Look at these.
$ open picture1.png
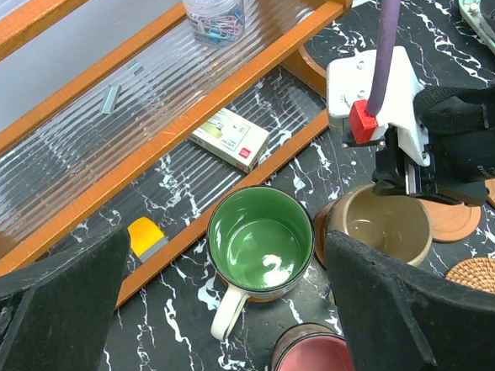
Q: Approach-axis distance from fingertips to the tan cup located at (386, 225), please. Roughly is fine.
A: Roughly 13 cm
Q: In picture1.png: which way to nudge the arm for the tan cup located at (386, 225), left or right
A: Right
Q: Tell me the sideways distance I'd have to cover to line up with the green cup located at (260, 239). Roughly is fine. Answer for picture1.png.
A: Right 4 cm
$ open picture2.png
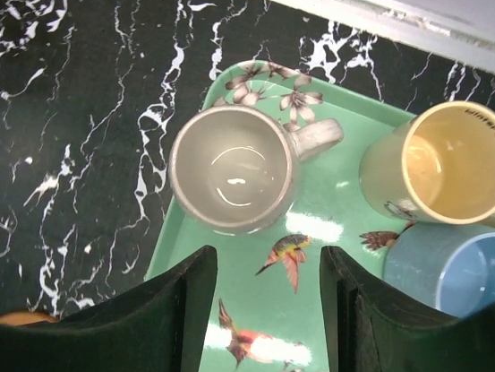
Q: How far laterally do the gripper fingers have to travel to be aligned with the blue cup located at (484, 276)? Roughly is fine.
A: Right 19 cm
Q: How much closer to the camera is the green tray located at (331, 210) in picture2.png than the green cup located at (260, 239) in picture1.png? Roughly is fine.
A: 9 cm
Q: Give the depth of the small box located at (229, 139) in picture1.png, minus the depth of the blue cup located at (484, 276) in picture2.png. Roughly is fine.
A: 12 cm
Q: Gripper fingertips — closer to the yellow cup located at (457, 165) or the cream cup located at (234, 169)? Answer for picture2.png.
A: The cream cup
